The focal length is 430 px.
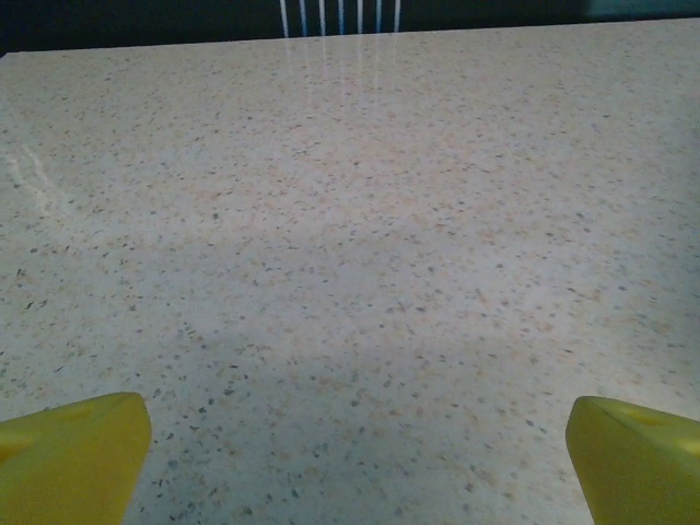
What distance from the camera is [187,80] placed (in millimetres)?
357

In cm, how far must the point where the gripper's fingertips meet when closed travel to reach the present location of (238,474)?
9.0

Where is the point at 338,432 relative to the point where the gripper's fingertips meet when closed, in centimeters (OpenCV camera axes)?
(-0.6, 3.3, 7.4)

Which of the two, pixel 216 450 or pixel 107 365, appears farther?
pixel 107 365

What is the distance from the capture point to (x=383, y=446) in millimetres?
164

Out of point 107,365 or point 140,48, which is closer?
point 107,365

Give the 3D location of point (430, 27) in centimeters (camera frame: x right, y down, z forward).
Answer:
(8.2, -23.8, 42.9)

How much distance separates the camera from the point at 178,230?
0.794 feet

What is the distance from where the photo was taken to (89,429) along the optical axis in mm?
75

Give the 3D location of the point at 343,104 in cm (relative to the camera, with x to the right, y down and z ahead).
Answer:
(-0.5, -12.1, 32.7)

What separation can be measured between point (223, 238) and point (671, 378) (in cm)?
22.4

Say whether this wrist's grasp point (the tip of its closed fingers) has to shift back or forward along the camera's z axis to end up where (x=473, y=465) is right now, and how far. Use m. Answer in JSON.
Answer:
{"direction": "forward", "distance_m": 0.066}

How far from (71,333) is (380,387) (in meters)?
0.15

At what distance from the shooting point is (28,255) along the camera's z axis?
0.760 ft

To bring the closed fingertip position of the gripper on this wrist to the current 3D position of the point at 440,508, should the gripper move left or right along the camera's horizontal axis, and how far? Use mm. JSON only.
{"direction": "right", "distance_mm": 31}

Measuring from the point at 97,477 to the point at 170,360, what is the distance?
0.12 metres

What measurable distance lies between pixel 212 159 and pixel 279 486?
210mm

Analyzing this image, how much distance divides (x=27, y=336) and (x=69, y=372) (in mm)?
33

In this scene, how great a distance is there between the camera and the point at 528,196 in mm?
256

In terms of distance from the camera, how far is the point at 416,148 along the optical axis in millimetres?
289

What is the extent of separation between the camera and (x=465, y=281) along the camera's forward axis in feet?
0.70

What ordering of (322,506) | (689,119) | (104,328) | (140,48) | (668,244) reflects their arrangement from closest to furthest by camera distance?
(322,506) → (104,328) → (668,244) → (689,119) → (140,48)

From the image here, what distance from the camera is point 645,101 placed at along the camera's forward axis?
1.068 feet

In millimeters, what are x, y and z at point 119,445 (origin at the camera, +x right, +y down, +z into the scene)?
(-46, 37, 84)

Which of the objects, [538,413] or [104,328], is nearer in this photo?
[538,413]

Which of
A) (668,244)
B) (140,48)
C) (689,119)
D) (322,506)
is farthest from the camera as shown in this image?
(140,48)

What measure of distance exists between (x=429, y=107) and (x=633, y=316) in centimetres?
20.2
